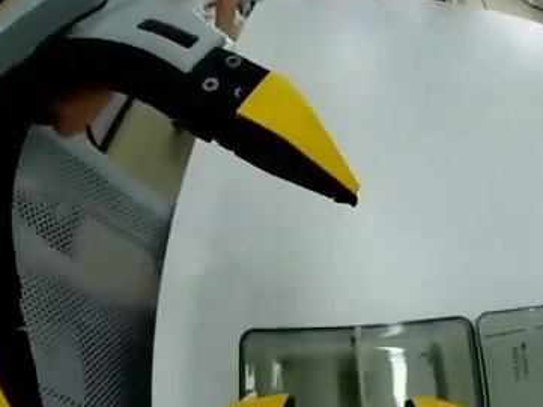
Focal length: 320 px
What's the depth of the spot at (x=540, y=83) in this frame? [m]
0.302 meters.
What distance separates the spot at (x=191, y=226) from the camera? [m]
0.250 meters.
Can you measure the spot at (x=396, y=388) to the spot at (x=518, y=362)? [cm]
7.3 centimeters.
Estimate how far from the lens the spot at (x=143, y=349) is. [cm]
21.8 centimeters.
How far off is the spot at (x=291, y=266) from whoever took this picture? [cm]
21.2 centimeters.
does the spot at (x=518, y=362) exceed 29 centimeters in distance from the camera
No.
